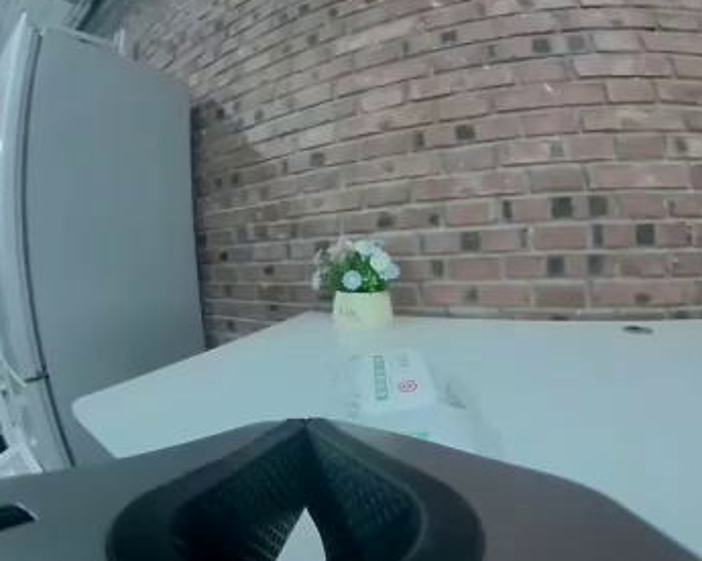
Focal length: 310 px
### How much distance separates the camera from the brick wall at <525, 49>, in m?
Around 0.517 m.

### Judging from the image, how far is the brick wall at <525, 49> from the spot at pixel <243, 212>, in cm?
The distance is about 82.5 cm.

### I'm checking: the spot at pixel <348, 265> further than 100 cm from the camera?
No.

